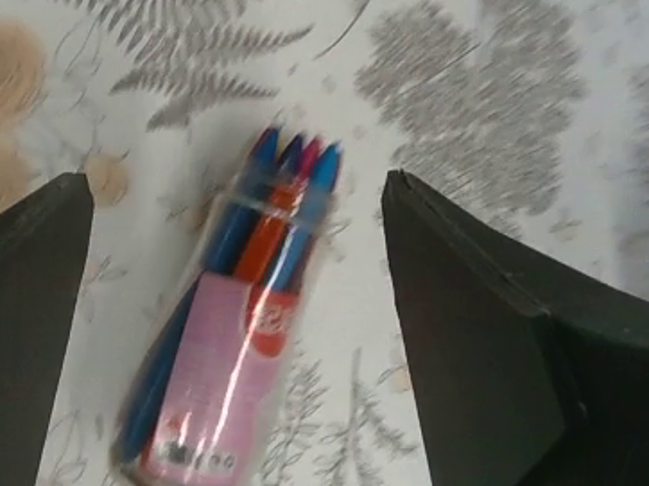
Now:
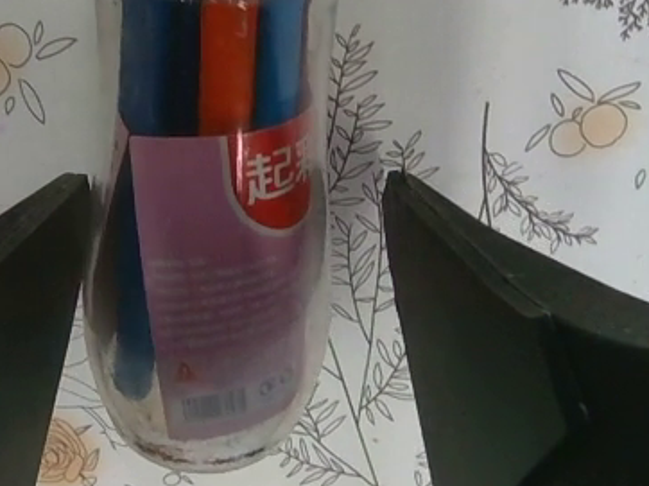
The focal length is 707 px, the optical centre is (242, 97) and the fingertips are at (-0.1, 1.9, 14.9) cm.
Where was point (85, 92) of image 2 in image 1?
[125, 304]
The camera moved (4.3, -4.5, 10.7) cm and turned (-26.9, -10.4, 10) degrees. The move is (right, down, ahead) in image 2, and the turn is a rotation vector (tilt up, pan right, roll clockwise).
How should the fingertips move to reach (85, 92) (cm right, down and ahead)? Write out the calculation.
Same point in image 1: (125, 304)
Lens distortion: small
Corrected for the turn = (125, 304) rotated by (26.9, 10.4, -10) degrees = (265, -29)
Parallax in x = 265 - 85 = 180 px
Pixels from centre = 265 - 242 = 23 px
Depth = (focal length · move right - pixels from centre · move ahead) / parallax = (707 · 4.3 - 23 · 10.7) / 180 = (3040.1 - 246.1) / 180 = 2794 / 180 = 15.5 cm
Right of the camera = (x - centre x) · depth / focal length = (85 - 242) · 15.5 / 707 = -3.4 cm
Down from the camera = (y - centre y) · depth / focal length = (92 - 97) · 15.5 / 707 = -0.1 cm
From the fingertips = (right, down, depth) - fingertips = (-3.4, -0.1, 15.5) - (-0.1, 1.9, 14.9) = (-3.3, -2.0, 0.6) cm
Between the fingers? no
